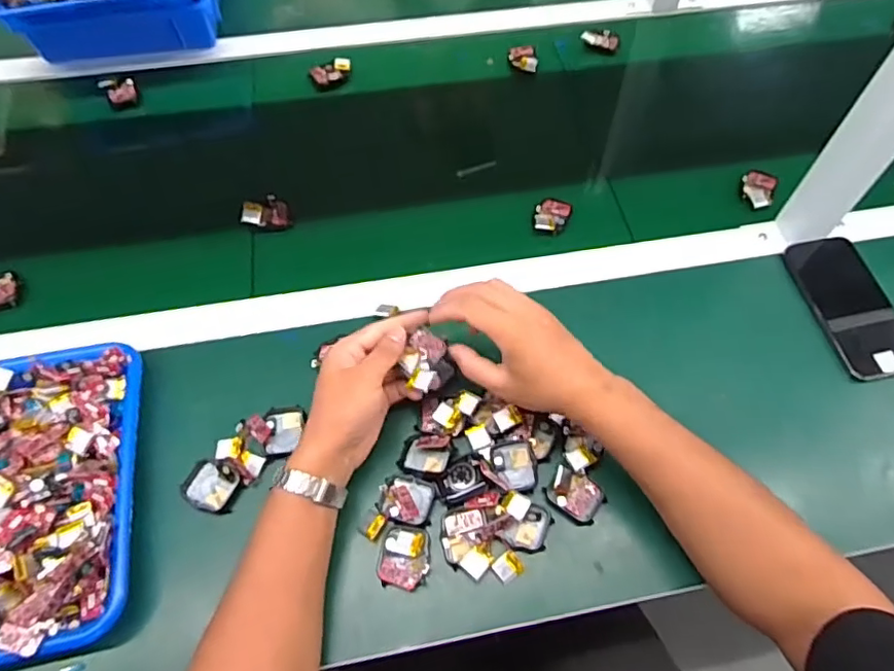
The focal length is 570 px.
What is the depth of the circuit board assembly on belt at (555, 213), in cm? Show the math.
Opposite edges: (533, 214), (572, 214)
Real span ≈ 4.4 cm
Apparent span = 572 - 533 = 39 px
Distance from the camera = focal length * real span / apparent span = 570 * 4.4 / 39 = 64.3 cm
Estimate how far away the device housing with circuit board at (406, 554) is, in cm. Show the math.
Opposite edges: (404, 526), (404, 590)
Real span ≈ 5.2 cm
Apparent span = 590 - 526 = 64 px
Distance from the camera = focal length * real span / apparent span = 570 * 5.2 / 64 = 46.3 cm
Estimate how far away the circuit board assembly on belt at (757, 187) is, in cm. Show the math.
Opposite edges: (757, 170), (757, 210)
Real span ≈ 4.6 cm
Apparent span = 210 - 170 = 40 px
Distance from the camera = focal length * real span / apparent span = 570 * 4.6 / 40 = 65.5 cm
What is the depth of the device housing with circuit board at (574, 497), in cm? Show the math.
Opposite edges: (550, 482), (598, 509)
Real span ≈ 4.7 cm
Apparent span = sqrt((598 - 550)^2 + (509 - 482)^2) = 55 px
Distance from the camera = focal length * real span / apparent span = 570 * 4.7 / 55 = 48.7 cm
